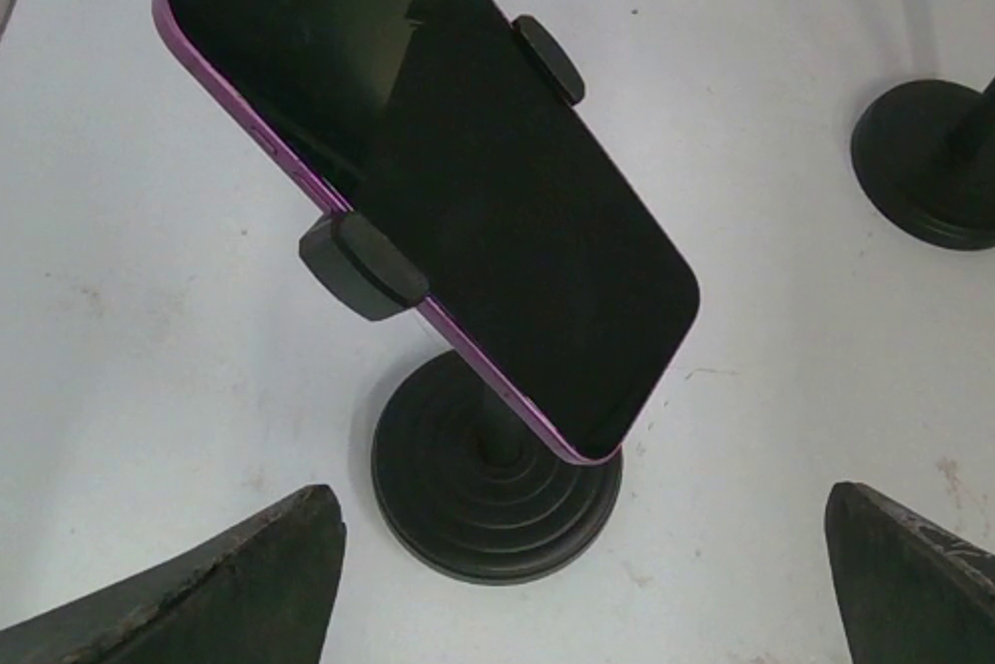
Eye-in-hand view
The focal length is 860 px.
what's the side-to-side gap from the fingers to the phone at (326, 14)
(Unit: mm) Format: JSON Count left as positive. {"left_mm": 53}
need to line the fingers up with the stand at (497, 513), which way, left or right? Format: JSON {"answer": "left"}
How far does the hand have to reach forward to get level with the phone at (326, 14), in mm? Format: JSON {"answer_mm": 97}
